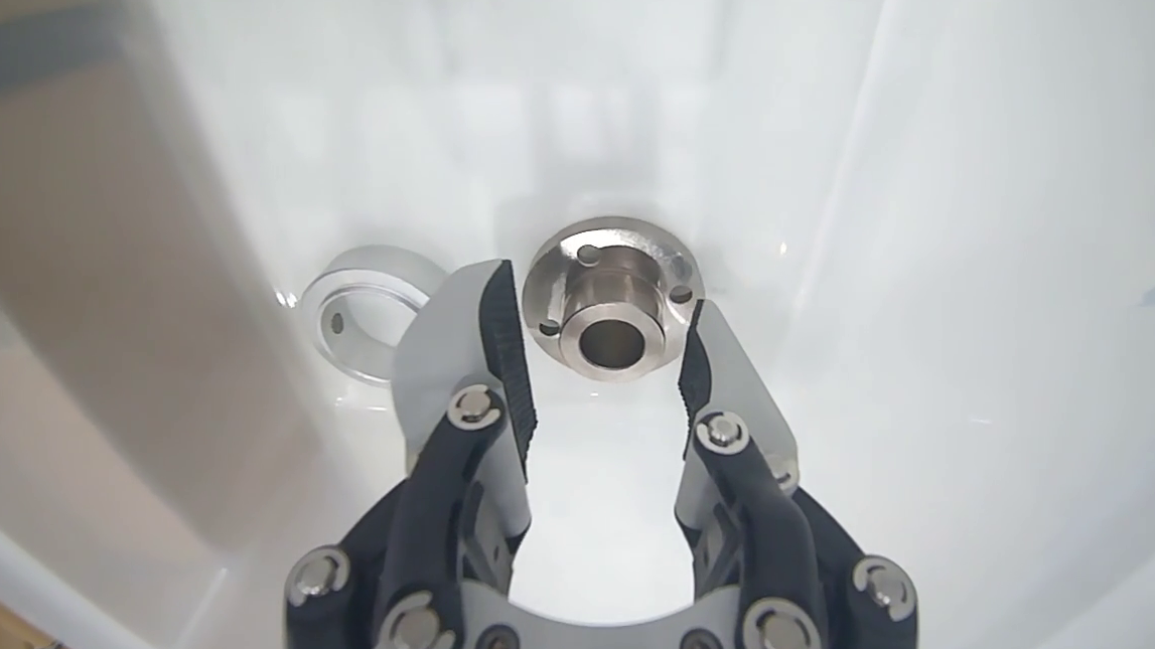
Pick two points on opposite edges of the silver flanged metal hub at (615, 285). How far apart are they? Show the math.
Physical size ≈ 4.6 cm
Endpoints: (581, 374), (640, 220)
Apparent size = √((640 − 581)² + (374 − 220)²) = 165 px
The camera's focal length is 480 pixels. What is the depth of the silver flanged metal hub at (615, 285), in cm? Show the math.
Depth = focal length × physical size / apparent size = 480 × 4.6 / 165 = 13.4 cm
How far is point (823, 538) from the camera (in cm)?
7.8
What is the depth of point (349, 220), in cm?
13.7
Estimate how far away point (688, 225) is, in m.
0.14
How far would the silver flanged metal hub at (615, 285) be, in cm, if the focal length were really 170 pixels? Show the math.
Depth = focal length × physical size / apparent size = 170 × 4.6 / 165 = 4.7 cm
